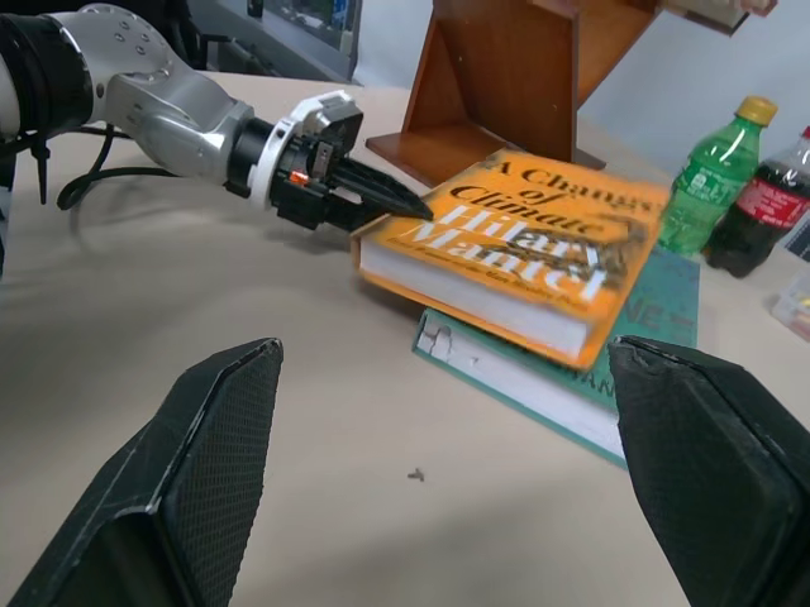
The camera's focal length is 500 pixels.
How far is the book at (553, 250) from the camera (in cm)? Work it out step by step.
Real size: about 15.6 cm
Opposite edges: (427, 197), (632, 284)
Size in pixels = sqrt((632 - 427)^2 + (284 - 197)^2) = 223 px
Depth = focal length * real size / size in pixels = 500 * 15.6 / 223 = 35.0 cm
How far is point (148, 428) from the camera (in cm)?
6.8
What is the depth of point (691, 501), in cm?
7.2
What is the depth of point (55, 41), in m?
0.278
